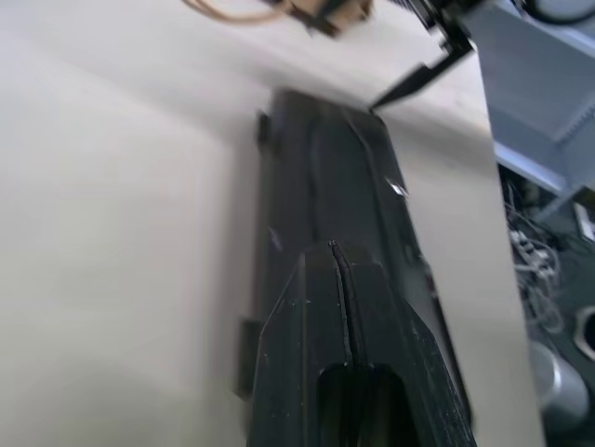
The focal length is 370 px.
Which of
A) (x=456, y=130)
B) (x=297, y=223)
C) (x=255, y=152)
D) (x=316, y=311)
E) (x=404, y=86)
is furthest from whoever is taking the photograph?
(x=456, y=130)

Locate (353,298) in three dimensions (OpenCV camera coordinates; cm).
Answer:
(1.0, 1.3, 6.6)

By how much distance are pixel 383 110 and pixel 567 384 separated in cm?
35.0

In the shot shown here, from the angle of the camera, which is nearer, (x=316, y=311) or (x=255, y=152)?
(x=316, y=311)

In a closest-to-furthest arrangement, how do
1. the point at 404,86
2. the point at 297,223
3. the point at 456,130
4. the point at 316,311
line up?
1. the point at 316,311
2. the point at 297,223
3. the point at 404,86
4. the point at 456,130

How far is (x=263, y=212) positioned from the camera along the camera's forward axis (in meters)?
0.194

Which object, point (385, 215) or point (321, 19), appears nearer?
point (385, 215)

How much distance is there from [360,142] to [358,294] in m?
0.183

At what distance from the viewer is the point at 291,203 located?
18.9 cm

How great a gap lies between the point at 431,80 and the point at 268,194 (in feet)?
0.606

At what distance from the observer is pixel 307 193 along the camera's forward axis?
0.194m

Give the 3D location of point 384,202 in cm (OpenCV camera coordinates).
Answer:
(4.9, -1.2, 20.3)

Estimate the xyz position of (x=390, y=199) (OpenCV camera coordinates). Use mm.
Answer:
(53, -14, 207)

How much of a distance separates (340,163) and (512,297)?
5.84 inches

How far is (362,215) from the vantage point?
0.192 m

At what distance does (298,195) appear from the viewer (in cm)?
19.3

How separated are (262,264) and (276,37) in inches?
10.84

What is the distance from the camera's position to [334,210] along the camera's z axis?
0.188 meters

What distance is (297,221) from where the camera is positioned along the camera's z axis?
0.595 feet

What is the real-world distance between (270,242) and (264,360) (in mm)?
114

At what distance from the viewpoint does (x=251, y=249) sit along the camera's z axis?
186mm

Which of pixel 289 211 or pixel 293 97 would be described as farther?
pixel 293 97

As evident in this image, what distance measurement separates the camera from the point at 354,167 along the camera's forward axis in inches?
8.50
